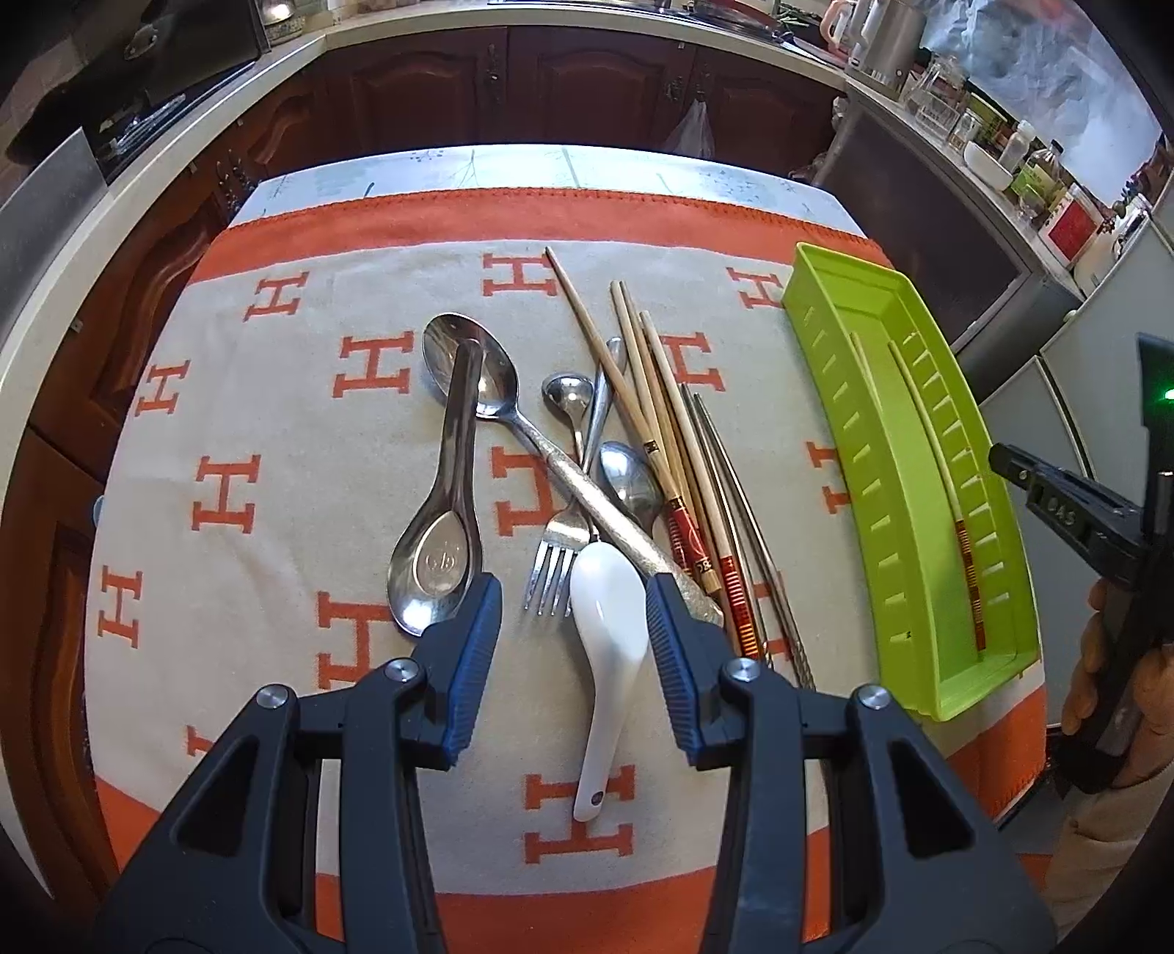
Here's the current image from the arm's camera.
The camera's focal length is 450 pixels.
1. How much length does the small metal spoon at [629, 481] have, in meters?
It measures roughly 0.042 m.
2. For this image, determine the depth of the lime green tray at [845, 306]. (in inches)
The lime green tray at [845, 306] sits about 11.8 in away.
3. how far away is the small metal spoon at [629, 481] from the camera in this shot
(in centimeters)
21.1 cm.
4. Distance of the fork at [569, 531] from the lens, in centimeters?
The camera is 20.1 cm from the fork at [569, 531].
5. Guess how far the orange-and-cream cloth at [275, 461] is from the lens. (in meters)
Around 0.200 m.
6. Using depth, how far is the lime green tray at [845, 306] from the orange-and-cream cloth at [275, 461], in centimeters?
Estimated: 40.5 cm.
